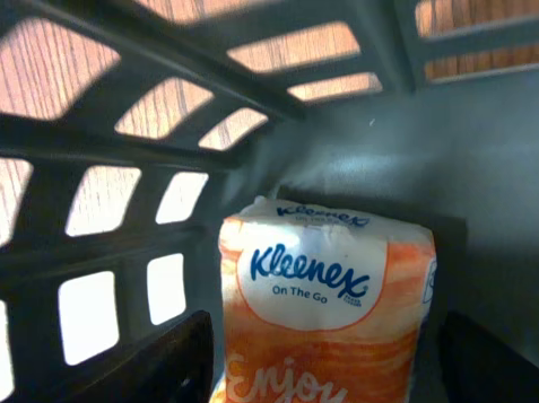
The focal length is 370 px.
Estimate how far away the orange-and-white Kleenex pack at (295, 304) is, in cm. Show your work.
True span ≈ 5.0 cm
Edge pixels: (223, 301), (427, 312)
Apparent span = √((427 − 223)² + (312 − 301)²) = 204 px
Distance = focal length × true span ÷ apparent span = 370 × 5.0 ÷ 204 = 9.1 cm
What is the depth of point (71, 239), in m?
0.076
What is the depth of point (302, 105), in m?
0.095
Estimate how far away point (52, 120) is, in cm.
6.0
